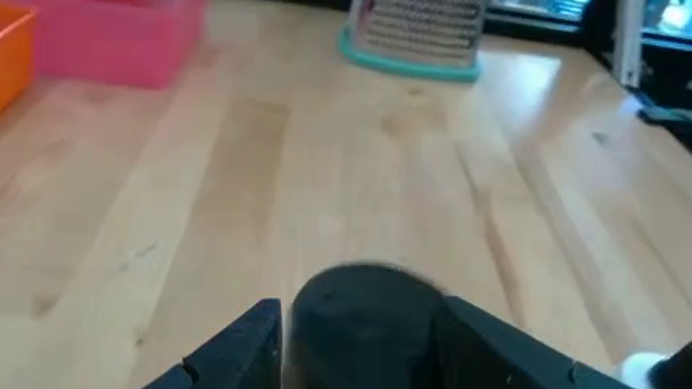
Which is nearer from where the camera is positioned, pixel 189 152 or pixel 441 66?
pixel 189 152

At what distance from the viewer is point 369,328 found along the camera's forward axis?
0.11 m

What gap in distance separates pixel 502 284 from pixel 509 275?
1.2 cm

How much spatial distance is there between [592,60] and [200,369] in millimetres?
706

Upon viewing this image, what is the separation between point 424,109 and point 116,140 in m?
0.26

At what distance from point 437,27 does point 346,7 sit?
0.19 metres

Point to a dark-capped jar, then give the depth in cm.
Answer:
(366, 363), 10.1 cm

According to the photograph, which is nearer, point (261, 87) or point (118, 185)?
point (118, 185)

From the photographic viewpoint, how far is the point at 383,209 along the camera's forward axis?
13.24 inches

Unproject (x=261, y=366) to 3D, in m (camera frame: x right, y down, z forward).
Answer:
(-0.014, 0.027, 0.079)

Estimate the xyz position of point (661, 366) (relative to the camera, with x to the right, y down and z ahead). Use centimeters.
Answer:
(8.2, 4.5, 13.4)

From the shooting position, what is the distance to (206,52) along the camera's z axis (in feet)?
1.59

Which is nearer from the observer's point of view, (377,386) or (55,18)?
(377,386)

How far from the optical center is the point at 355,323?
10.9 centimetres

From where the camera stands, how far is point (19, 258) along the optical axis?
0.25 meters

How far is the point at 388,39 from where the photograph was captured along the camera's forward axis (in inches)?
20.70

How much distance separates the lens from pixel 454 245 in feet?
1.05

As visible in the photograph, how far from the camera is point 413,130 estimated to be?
43.2 centimetres
